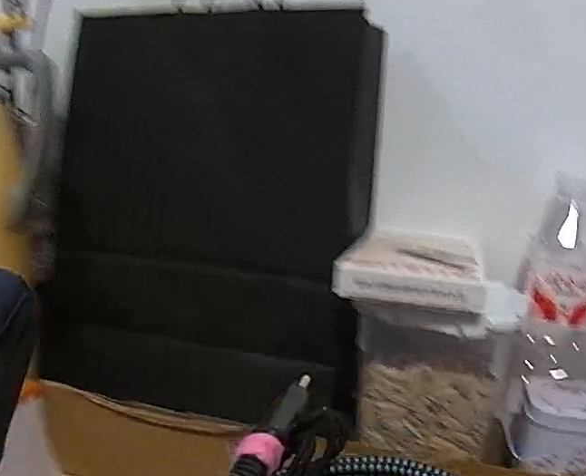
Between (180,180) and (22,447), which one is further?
(180,180)

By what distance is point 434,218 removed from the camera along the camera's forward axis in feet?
1.905

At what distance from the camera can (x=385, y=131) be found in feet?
1.913

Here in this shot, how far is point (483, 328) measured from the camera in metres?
0.433

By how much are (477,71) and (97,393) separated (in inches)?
16.77

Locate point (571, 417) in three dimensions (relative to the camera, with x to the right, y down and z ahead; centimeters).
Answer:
(19.5, 12.1, 43.2)

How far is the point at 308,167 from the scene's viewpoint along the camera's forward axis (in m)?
0.484

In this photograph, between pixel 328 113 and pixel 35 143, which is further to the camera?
pixel 328 113

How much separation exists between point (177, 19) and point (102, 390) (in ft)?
1.026

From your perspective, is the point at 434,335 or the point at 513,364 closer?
the point at 434,335

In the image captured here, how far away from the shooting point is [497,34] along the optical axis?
54.7cm

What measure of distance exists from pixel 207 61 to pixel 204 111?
0.131ft

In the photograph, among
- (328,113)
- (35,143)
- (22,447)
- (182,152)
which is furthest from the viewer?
(182,152)

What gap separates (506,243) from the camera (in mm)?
566

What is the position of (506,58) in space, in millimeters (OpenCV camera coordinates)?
(177, -160, 547)

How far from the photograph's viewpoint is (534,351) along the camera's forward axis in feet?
1.694

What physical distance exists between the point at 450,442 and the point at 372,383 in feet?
0.233

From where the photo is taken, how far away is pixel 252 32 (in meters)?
0.491

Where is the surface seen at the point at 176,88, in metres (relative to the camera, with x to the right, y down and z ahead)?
(-0.091, -0.119, 0.517)

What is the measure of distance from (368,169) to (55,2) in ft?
1.286

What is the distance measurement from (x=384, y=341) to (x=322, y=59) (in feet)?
0.679

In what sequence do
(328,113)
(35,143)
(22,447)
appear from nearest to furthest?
(22,447) < (35,143) < (328,113)

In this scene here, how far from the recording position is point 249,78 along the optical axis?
1.625 feet
